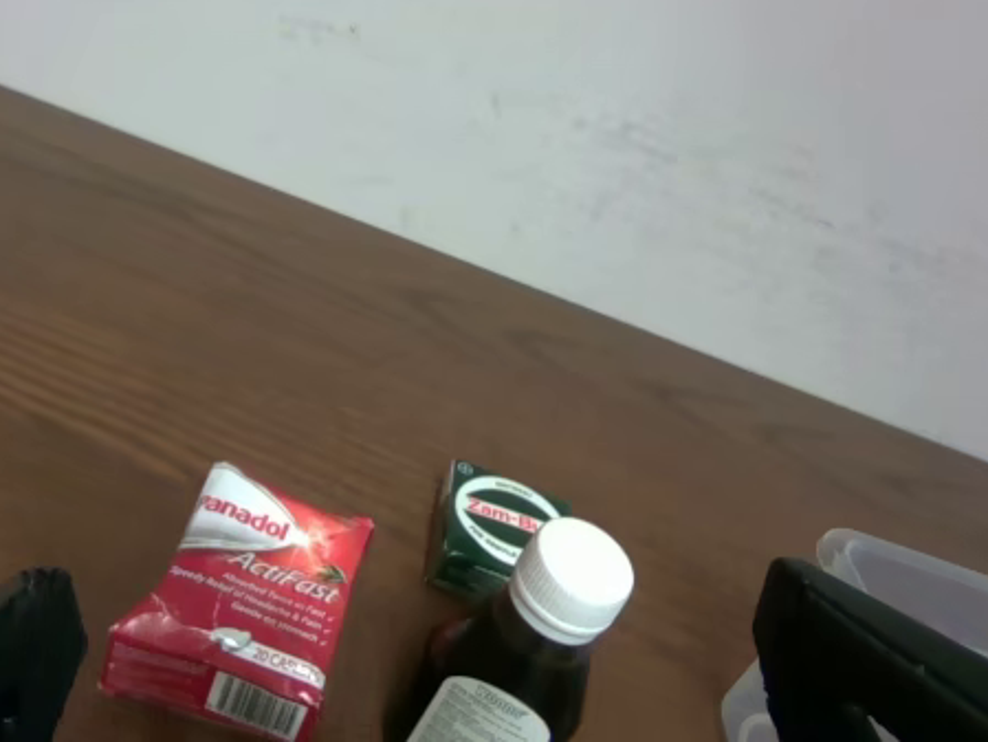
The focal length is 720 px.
Which lies nearer to the arm's fingertips, the bottle at (507, 666) or the green box at (491, 511)?
The bottle
